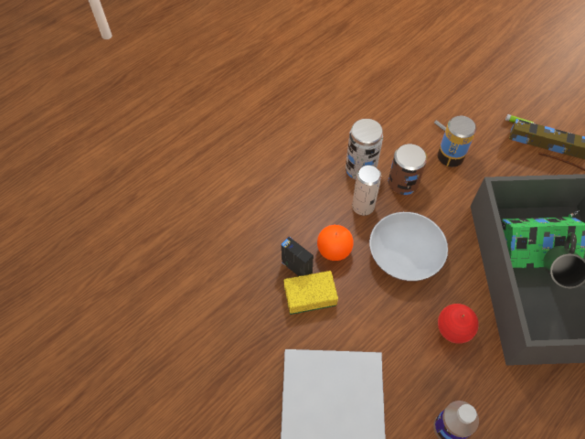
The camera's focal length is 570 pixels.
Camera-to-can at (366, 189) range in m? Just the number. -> 1.232
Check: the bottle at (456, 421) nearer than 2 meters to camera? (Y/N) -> Y
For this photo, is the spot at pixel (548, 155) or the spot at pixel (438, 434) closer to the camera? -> spot at pixel (438, 434)
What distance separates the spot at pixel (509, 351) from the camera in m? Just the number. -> 1.124
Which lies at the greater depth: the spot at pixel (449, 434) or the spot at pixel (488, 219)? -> spot at pixel (488, 219)
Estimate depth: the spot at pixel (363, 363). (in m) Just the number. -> 1.127
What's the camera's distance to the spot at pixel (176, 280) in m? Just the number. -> 1.246
